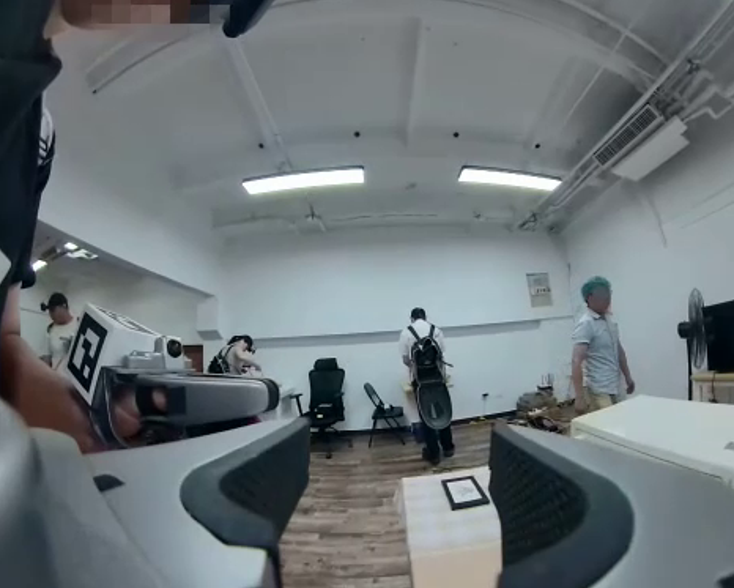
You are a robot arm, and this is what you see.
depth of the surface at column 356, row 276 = 3.43 metres
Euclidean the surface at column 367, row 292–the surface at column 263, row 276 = 1.61 metres
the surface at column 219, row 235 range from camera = 3.60 metres
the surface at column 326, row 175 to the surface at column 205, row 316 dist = 2.82 metres
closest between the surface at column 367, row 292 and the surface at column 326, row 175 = the surface at column 326, row 175
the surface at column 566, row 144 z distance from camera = 2.07 metres
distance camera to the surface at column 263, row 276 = 3.55 metres
